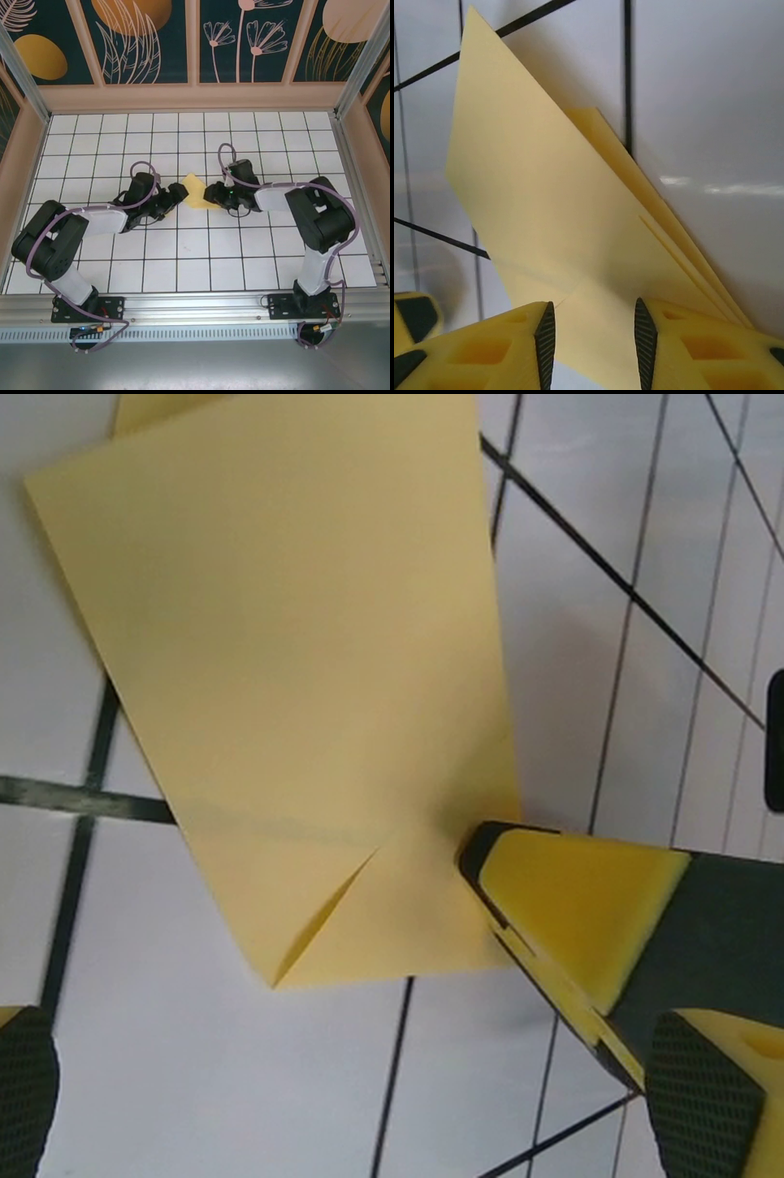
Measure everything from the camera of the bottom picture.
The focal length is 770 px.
> Estimate how far from the lens the paper at [305, 684] is.
1: 9 cm 2: 15 cm
2
> need to line up on the paper at [305, 684], how much each way
1: 1 cm to the left / 2 cm up 2: 1 cm to the left / 2 cm down
1
